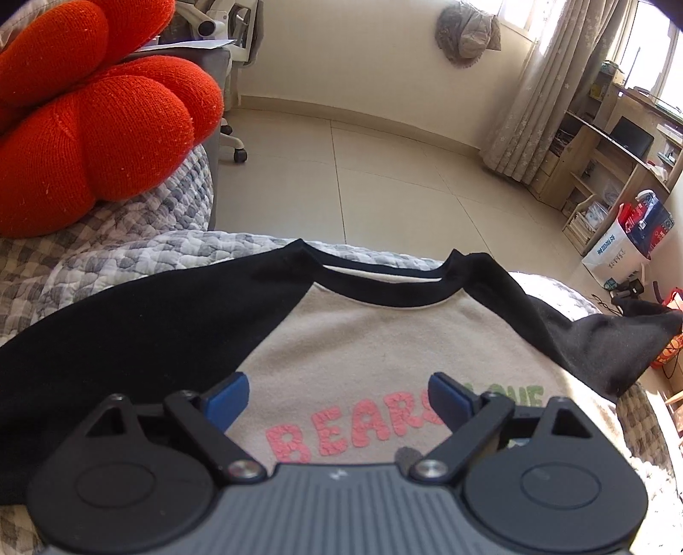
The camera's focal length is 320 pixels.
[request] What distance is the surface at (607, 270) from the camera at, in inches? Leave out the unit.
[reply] 49
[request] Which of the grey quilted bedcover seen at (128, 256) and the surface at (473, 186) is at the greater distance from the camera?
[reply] surface at (473, 186)
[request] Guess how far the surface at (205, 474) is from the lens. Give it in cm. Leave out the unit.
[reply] 5
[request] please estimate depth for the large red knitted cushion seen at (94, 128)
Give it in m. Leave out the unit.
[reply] 0.19
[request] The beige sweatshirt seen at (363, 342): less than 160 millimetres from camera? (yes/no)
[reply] no
